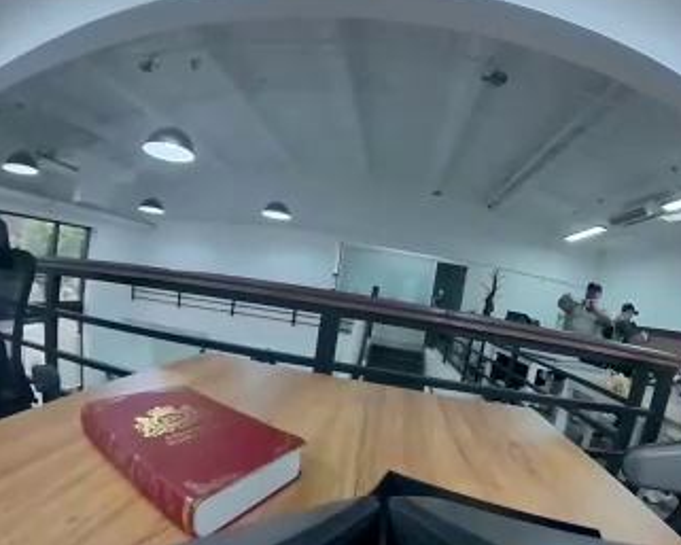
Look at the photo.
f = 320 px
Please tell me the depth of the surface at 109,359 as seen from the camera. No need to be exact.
4.9 m.
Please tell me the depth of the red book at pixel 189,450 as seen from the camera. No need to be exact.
0.3 m.
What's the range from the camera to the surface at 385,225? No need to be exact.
5.8 m.
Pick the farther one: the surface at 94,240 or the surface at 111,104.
The surface at 94,240.
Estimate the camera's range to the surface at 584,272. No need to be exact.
5.5 m.
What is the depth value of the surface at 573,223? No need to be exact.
5.4 m.
